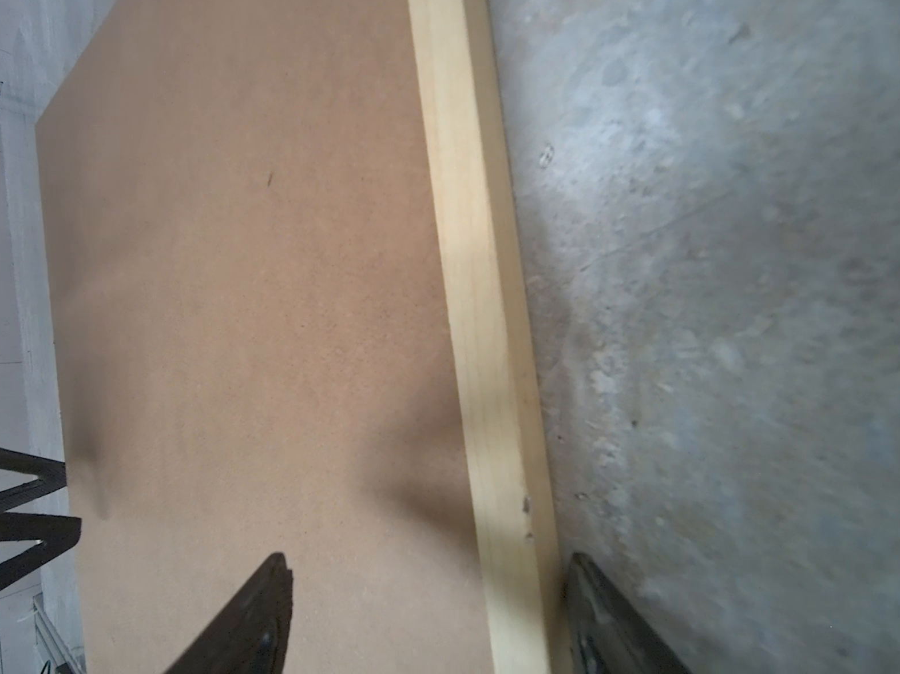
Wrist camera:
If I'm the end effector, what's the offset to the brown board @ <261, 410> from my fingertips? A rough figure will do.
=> 0.07m to the left, 0.00m up and 0.07m forward
